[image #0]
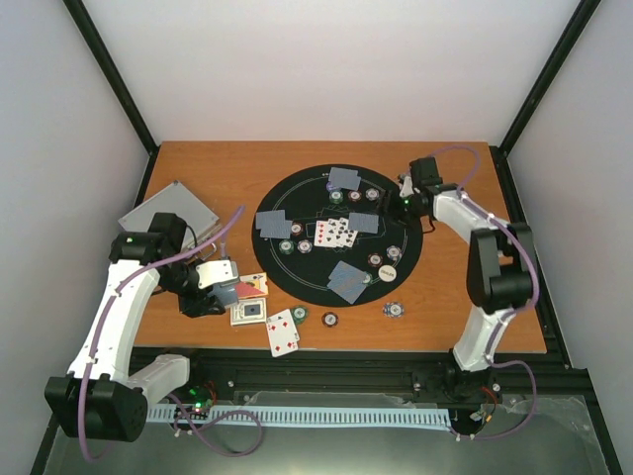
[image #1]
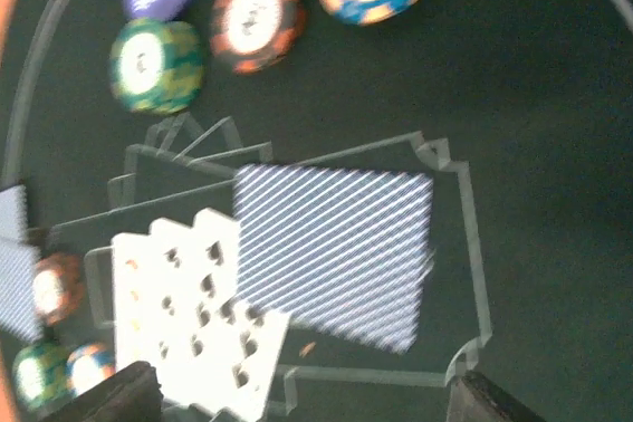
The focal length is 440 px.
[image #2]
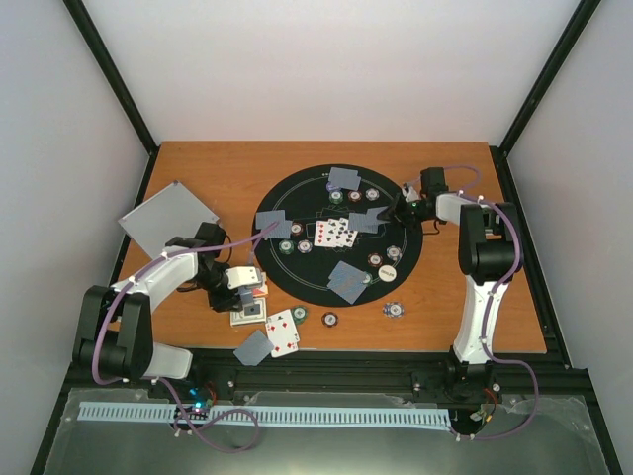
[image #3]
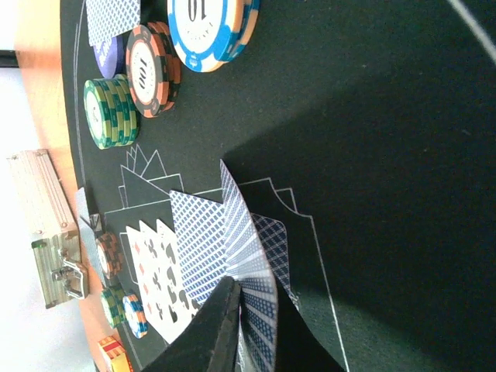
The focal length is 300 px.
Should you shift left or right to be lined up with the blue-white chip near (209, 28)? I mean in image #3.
left

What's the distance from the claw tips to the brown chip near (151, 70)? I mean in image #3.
10.0 centimeters

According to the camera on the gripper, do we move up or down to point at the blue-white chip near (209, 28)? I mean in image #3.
up

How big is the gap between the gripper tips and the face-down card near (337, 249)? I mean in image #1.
8.2 centimeters

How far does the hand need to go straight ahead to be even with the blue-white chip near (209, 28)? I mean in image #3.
3.4 centimeters

